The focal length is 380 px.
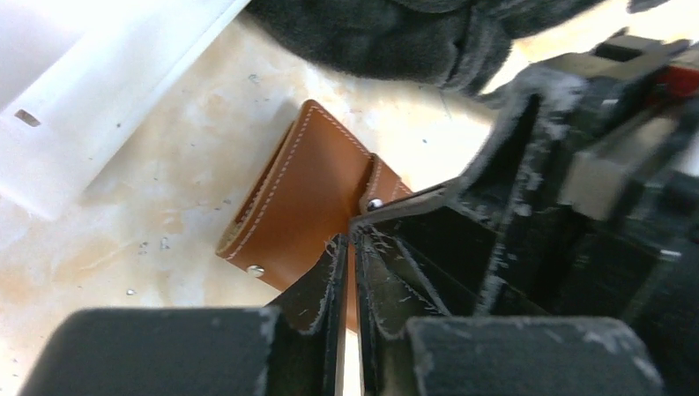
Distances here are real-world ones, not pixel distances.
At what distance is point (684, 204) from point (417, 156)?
189mm

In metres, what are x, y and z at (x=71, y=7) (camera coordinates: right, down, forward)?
(-0.090, -0.062, 0.122)

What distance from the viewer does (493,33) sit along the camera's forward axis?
7.03 inches

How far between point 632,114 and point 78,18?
0.16 metres

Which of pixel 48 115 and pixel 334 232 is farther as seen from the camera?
pixel 334 232

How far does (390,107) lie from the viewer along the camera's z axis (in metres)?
0.23

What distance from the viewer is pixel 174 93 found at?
0.466 feet

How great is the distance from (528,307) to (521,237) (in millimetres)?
18

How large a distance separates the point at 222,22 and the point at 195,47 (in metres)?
0.01

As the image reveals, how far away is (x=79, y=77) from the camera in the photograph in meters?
0.09

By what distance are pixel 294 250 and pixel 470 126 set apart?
0.19m

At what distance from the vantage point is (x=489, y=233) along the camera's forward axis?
0.352ft

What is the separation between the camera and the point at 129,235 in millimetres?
129

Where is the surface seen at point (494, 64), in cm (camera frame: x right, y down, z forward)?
(7.8, -7.1, 20.1)

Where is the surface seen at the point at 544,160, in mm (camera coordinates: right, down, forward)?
(37, -7, 72)

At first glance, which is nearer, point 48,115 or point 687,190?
point 687,190

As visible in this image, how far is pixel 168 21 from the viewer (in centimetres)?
10.3

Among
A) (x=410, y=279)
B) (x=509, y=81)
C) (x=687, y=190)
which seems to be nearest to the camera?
(x=687, y=190)

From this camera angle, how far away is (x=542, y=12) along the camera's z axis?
0.17m

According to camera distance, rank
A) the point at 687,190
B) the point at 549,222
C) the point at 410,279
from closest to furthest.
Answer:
the point at 687,190 → the point at 549,222 → the point at 410,279

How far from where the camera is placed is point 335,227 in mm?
169

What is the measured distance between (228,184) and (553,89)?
123 millimetres

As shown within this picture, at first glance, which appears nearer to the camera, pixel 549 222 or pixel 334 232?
pixel 549 222
